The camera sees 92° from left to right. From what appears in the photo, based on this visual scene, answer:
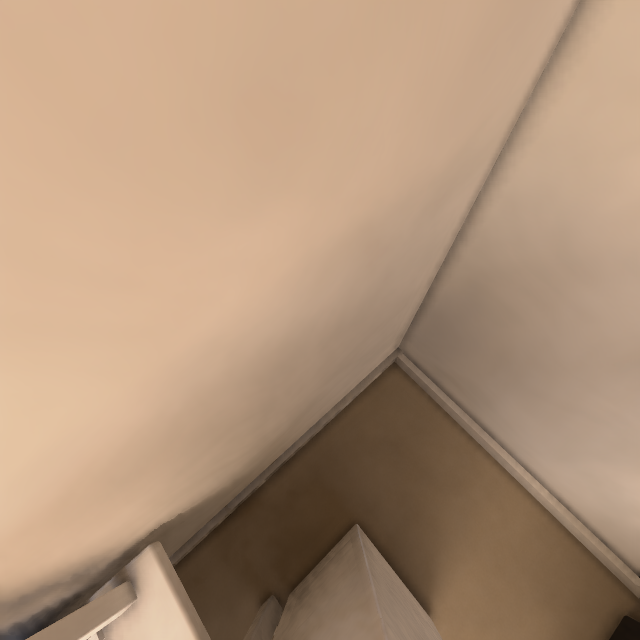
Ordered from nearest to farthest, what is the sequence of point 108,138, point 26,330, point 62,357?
point 108,138 < point 26,330 < point 62,357

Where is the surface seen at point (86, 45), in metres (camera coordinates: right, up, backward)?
(-0.097, 0.114, -0.128)

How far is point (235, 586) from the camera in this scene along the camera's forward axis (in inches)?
50.16

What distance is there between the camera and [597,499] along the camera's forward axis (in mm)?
1047

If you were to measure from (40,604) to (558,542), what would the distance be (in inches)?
67.07

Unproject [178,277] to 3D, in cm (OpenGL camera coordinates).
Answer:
(-11.5, 3.5, -25.0)

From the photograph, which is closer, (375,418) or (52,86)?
(52,86)

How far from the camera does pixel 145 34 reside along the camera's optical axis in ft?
0.45

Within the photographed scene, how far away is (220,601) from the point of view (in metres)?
1.26

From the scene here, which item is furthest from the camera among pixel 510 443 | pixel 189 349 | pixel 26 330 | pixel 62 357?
pixel 510 443

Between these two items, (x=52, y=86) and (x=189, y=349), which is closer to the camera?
(x=52, y=86)

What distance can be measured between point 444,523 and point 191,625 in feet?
3.50

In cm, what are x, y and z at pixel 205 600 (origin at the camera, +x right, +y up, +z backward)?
(-46.9, -114.8, -126.1)

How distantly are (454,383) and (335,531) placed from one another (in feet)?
2.69

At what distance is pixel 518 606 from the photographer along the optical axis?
119.7 centimetres

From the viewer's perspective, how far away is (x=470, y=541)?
1.29 meters

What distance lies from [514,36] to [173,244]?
1.393ft

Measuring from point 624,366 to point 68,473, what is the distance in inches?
38.34

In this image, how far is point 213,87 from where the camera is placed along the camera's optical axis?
0.562 ft

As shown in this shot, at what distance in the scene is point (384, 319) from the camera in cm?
89.0

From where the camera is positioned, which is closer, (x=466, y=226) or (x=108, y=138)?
(x=108, y=138)

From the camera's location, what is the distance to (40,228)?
16.2cm

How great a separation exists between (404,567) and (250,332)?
139.7 centimetres
